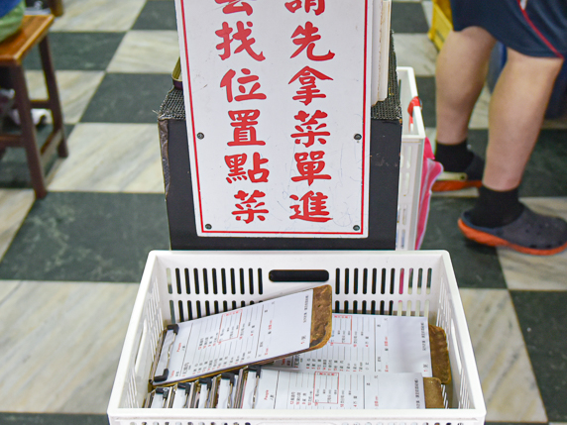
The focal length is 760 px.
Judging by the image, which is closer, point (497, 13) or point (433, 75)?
point (497, 13)

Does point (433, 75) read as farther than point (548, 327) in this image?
Yes

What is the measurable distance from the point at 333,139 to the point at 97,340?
3.38 ft

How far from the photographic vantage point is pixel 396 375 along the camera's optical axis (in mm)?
1071

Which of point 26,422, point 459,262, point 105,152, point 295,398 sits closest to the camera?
point 295,398

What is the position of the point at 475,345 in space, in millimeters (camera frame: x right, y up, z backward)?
(437, -299, -1746)

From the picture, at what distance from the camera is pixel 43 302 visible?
1.93 meters

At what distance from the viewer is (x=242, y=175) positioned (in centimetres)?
106

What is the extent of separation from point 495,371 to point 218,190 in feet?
3.04

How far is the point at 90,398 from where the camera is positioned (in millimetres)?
1678

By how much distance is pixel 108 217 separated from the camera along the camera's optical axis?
2.23m

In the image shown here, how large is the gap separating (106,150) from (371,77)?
169 cm

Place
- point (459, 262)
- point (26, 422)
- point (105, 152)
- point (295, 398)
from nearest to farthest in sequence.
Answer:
1. point (295, 398)
2. point (26, 422)
3. point (459, 262)
4. point (105, 152)

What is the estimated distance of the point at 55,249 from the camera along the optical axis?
211cm

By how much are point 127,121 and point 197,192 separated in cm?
169

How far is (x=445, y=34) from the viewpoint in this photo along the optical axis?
2.80 m

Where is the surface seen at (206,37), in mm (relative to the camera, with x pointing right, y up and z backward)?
(-97, 222, -941)

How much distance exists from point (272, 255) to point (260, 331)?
0.36 ft

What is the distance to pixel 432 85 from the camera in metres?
2.83

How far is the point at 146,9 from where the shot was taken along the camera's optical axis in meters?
3.54

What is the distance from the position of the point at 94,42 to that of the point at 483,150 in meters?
1.75

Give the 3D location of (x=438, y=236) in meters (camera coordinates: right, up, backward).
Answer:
(0.43, -0.06, -2.10)

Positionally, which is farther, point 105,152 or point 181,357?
point 105,152
